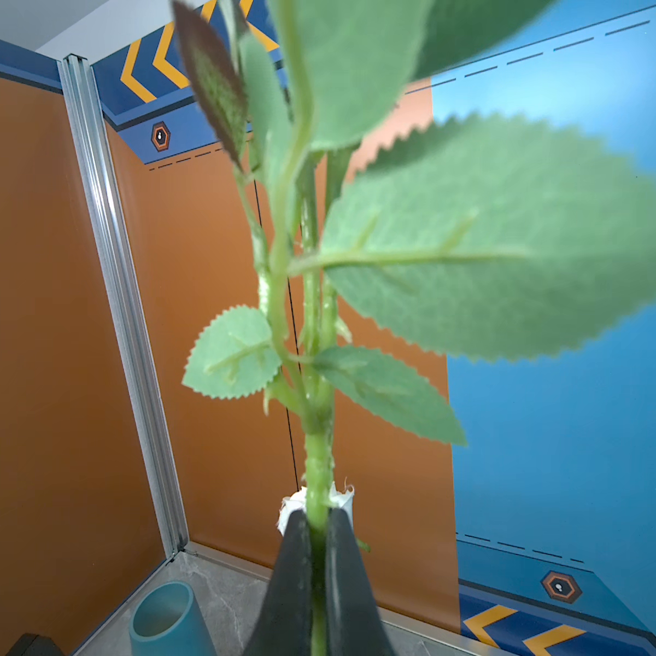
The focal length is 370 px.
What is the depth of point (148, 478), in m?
0.808
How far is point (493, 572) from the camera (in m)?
0.546
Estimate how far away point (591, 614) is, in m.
0.498
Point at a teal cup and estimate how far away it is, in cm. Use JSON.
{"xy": [166, 607], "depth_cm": 44.2}
